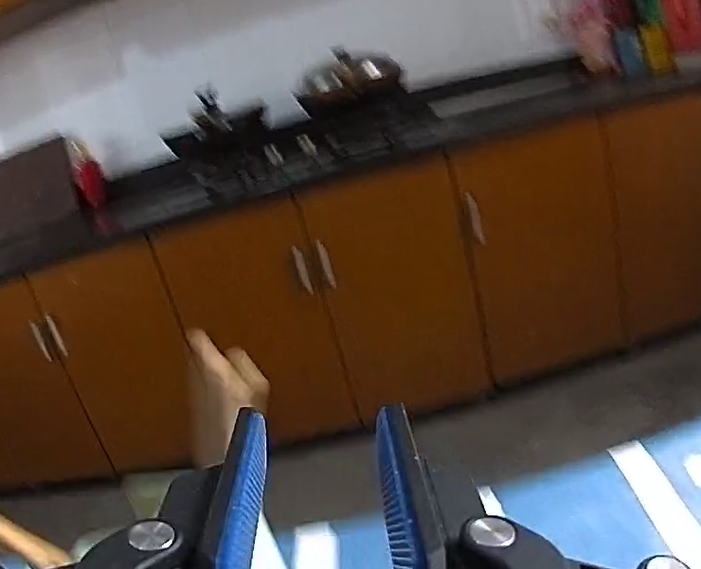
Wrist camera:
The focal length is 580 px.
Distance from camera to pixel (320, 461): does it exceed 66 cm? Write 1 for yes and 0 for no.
1

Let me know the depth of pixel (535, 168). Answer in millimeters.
The camera is separated from pixel (535, 168) by 1394 mm.

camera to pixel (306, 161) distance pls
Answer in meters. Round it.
The camera sees pixel (306, 161) at a depth of 1.48 m.

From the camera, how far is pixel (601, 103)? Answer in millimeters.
Along the camera's viewing axis, pixel (601, 103) is 1342 mm out.

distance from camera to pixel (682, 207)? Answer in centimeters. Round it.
In this image, the depth of pixel (682, 207) is roughly 144 cm.

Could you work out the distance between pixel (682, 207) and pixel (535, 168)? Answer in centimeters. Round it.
The distance of pixel (682, 207) from pixel (535, 168) is about 47 cm.

